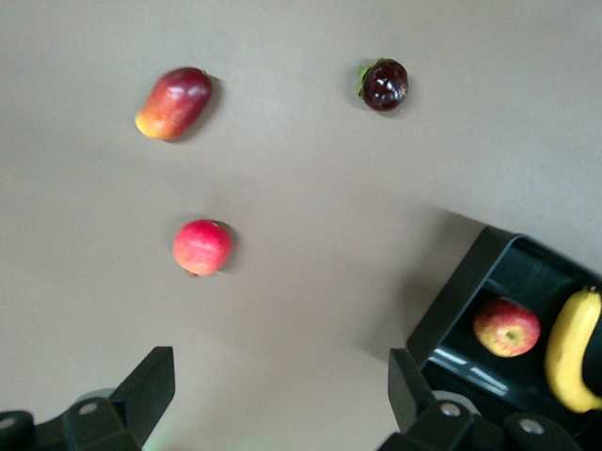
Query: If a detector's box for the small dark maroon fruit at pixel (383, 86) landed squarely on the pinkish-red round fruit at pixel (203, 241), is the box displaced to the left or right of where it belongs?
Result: left
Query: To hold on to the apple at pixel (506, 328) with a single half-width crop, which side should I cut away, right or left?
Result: left
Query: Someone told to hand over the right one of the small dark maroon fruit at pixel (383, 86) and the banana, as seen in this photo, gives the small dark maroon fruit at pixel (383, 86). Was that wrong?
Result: yes
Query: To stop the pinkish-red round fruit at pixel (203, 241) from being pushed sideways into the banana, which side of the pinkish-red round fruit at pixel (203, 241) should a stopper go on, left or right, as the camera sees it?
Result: right
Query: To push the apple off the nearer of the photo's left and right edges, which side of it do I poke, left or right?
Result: left
